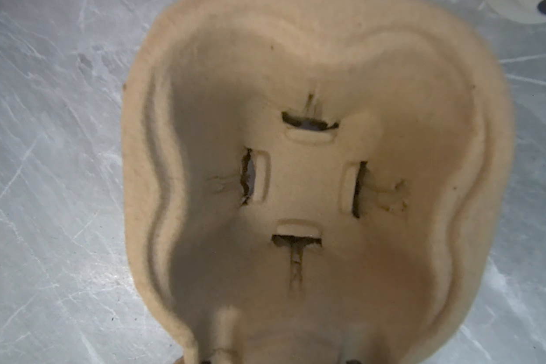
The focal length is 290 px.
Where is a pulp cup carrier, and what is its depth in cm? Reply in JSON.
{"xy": [306, 181], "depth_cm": 12.1}
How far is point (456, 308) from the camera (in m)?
0.088
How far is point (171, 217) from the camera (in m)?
0.087
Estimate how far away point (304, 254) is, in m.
0.120
